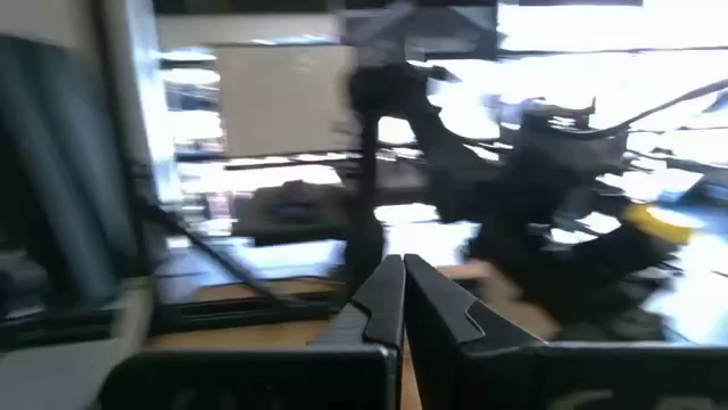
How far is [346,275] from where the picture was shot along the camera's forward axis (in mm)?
646

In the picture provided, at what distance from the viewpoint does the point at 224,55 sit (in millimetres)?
2978

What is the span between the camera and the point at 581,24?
3480 millimetres

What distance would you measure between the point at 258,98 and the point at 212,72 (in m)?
0.437

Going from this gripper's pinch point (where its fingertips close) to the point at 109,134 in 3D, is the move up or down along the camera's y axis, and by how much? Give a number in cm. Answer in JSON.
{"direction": "up", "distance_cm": 12.3}

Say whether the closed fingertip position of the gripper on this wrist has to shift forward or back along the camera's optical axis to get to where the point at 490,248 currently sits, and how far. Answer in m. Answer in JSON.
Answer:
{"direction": "forward", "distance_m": 0.209}

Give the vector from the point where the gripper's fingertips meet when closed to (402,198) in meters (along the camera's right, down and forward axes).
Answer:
(0.084, -0.040, 1.026)

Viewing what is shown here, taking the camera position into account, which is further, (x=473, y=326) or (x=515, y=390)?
(x=473, y=326)

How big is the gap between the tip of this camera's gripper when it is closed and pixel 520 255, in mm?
221

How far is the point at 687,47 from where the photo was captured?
3.556m

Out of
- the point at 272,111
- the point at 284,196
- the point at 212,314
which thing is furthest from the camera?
the point at 272,111

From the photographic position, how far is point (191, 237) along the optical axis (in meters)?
0.619

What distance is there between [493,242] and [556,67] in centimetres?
387.7

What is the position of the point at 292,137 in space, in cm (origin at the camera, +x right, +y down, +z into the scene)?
(-67.5, -58.9, 317.2)

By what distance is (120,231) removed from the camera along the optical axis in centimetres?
58.2

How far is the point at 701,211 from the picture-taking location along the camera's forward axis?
3409 mm

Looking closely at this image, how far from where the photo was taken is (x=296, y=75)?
119.87 inches

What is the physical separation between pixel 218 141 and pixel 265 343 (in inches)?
114.41

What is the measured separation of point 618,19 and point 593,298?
14.200 feet

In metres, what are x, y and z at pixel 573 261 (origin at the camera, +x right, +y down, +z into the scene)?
(0.155, 0.043, 0.280)

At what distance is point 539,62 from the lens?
351.2cm

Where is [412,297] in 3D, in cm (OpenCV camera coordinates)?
(1.0, 2.1, 8.6)

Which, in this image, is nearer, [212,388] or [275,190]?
[212,388]

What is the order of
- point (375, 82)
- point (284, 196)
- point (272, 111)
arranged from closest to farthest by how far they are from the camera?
point (375, 82) < point (284, 196) < point (272, 111)

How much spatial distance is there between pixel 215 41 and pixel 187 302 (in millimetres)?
2932

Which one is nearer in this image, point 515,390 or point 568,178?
point 515,390

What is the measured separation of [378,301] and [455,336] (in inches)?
0.71
